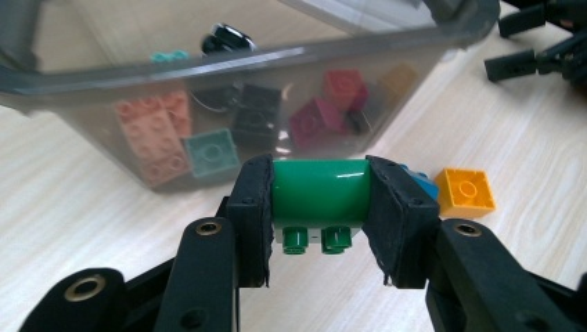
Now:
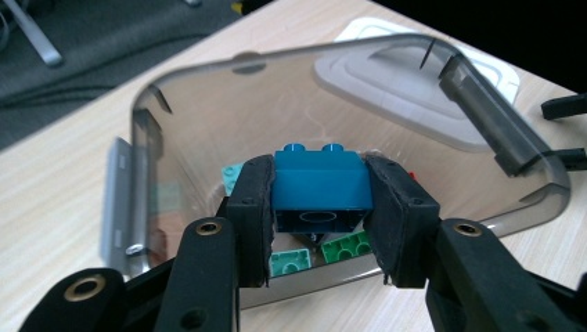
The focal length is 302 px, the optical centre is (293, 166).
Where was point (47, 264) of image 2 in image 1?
out of view
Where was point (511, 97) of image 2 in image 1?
hidden
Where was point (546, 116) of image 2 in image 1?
[502, 34]
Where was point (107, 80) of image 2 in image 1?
hidden
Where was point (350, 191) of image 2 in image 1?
moved
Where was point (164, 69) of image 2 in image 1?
out of view
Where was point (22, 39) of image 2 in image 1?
out of view
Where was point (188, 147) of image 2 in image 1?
[103, 15]
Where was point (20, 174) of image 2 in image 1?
out of view
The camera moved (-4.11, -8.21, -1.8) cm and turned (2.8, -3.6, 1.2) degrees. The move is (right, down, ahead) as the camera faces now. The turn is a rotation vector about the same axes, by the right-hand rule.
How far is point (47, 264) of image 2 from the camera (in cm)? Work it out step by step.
Match in image 1: out of view, so can't triangulate
Depth: about 26.3 cm
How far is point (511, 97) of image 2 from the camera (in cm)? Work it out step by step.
Match in image 1: hidden, so can't triangulate
Depth: about 36.7 cm
